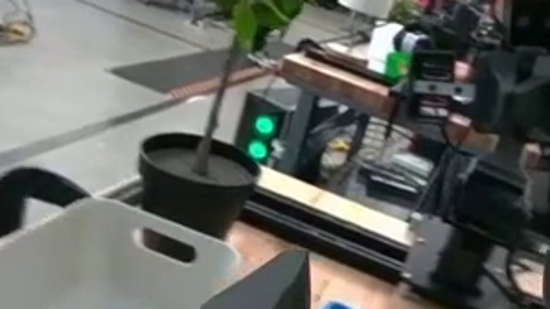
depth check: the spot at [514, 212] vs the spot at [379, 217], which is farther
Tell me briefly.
Looks like the spot at [379, 217].
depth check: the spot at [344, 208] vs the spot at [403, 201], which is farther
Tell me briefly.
Looks like the spot at [403, 201].
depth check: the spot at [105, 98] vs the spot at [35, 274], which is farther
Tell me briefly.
Looks like the spot at [105, 98].
